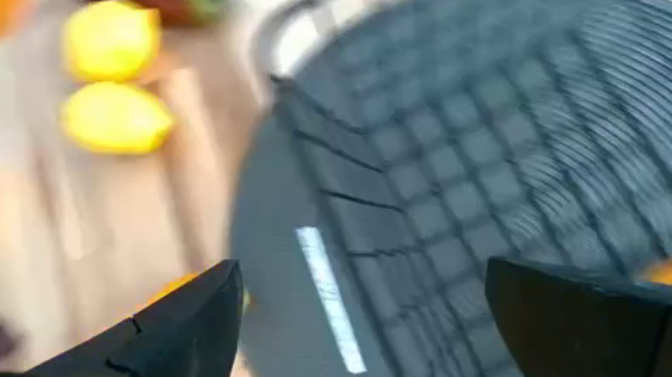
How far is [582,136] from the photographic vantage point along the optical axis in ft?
0.969

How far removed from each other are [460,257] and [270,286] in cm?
12.8

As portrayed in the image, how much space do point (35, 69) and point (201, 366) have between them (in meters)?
0.393

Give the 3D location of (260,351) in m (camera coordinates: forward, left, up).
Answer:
(0.299, 0.051, -0.109)

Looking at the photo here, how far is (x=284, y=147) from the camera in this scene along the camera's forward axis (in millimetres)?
324

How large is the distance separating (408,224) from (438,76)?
0.346 ft

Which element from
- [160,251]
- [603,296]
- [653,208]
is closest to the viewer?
[603,296]

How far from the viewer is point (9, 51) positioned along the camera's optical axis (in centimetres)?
37.8

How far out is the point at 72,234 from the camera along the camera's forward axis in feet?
1.099

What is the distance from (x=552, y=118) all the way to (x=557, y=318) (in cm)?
25.3

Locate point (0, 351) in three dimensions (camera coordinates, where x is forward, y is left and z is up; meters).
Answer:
(0.314, 0.242, -0.117)

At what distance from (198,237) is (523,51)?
26.0 cm

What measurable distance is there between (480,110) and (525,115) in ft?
0.094

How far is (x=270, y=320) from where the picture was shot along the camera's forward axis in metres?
0.302

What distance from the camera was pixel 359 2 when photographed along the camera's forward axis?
33.9 cm

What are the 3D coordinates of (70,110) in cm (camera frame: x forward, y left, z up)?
(30.4, 18.1, 5.4)

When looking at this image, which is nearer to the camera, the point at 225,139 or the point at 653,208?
the point at 653,208

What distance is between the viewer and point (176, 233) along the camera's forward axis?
0.324 metres

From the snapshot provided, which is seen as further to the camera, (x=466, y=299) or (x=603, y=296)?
(x=466, y=299)

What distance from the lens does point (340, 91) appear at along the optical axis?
0.327m

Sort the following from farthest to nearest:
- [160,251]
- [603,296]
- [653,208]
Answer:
[160,251], [653,208], [603,296]

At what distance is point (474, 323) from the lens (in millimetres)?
284

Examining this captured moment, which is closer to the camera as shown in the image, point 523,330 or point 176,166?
point 523,330
